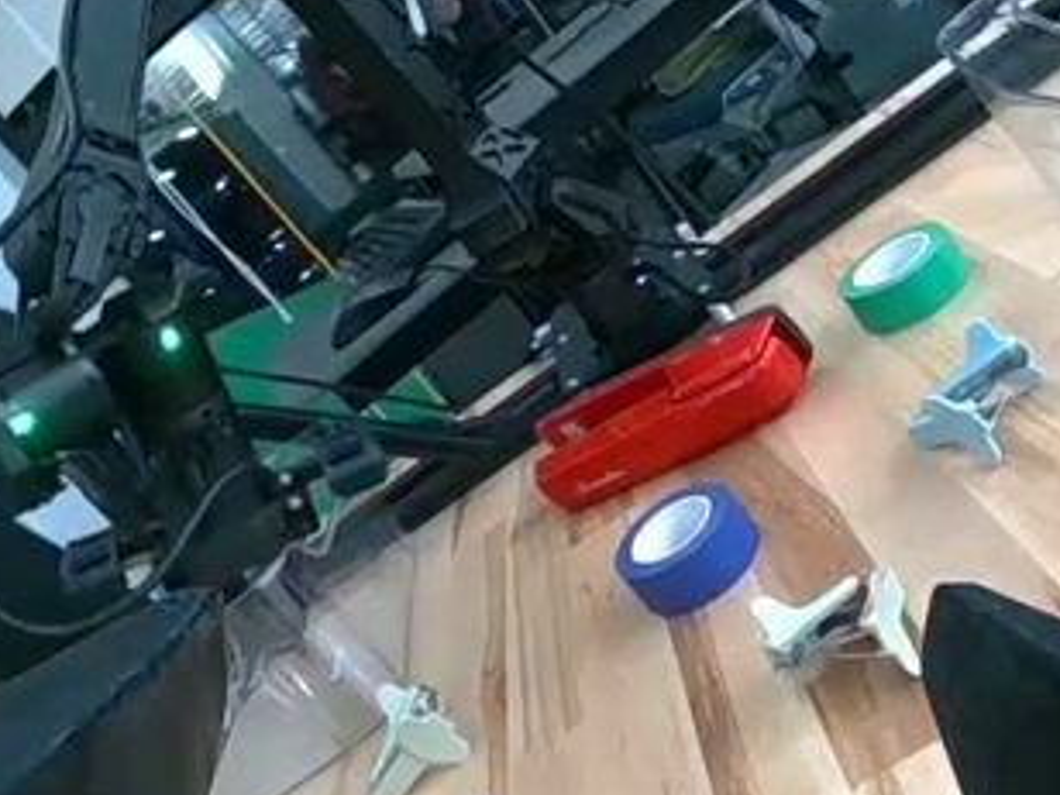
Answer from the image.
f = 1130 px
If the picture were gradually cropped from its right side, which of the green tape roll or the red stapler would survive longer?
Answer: the red stapler
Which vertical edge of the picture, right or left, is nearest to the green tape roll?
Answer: right
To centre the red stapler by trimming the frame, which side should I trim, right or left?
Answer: left
